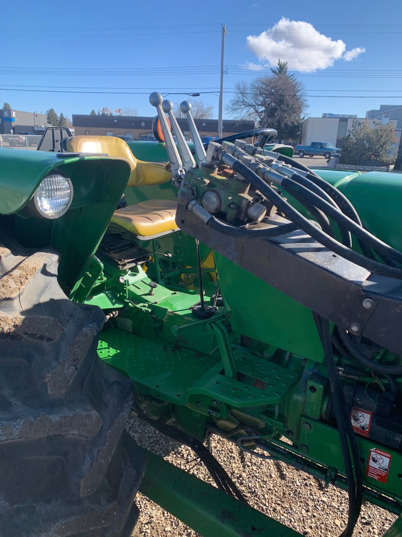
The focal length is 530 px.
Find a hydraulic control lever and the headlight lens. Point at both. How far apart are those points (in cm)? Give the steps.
Hydraulic control lever: pixel (168, 140), depth ≈ 187.4 cm
Headlight lens: pixel (53, 196), depth ≈ 171.6 cm
Offset across the image ≈ 41.8 cm
Depth offset = 187.4 − 171.6 = 15.8 cm
Straight-line distance = √(offset across the image² + depth offset²) = √(41.8² + 15.8²) = 44.7 cm
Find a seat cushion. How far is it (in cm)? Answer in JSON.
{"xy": [147, 218], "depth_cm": 285.5}
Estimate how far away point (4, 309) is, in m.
1.631
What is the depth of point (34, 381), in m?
1.630
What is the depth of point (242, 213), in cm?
163.1
